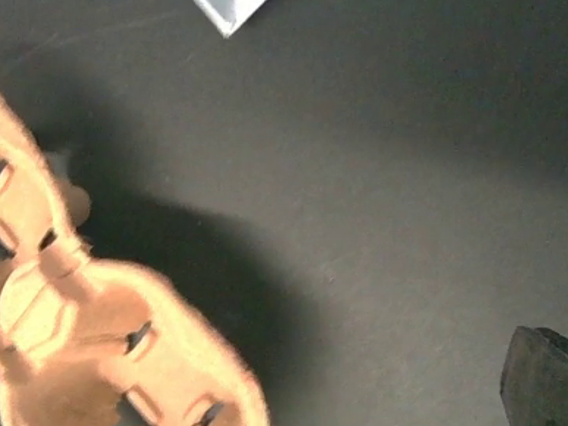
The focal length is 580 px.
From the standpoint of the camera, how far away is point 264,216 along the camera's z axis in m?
0.24

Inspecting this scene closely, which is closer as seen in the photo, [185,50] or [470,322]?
[470,322]

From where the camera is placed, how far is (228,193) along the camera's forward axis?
241 mm

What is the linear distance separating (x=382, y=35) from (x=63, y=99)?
0.492 feet

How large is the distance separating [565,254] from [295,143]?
0.335 feet

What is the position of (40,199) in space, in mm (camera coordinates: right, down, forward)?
(-118, -6, 269)

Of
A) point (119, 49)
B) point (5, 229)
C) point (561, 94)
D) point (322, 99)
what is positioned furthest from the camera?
point (5, 229)

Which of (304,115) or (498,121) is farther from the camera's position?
(304,115)

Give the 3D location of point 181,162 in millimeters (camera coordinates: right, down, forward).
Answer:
(-45, -22, 247)

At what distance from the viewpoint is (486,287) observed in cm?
21.5

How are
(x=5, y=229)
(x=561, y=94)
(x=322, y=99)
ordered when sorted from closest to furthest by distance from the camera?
(x=561, y=94)
(x=322, y=99)
(x=5, y=229)

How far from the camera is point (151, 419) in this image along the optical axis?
0.846 feet

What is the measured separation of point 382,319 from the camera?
227mm

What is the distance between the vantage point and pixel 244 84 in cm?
23.4

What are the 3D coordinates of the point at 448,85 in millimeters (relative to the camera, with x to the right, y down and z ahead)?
(59, -46, 211)

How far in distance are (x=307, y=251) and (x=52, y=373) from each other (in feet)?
0.40

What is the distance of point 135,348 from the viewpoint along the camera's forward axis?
25.7 cm

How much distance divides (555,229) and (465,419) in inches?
2.96

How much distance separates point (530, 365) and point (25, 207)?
0.24 m

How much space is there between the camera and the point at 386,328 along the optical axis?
227 mm

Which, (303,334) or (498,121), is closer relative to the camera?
(498,121)

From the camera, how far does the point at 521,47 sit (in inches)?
7.98

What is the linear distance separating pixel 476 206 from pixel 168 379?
0.486ft
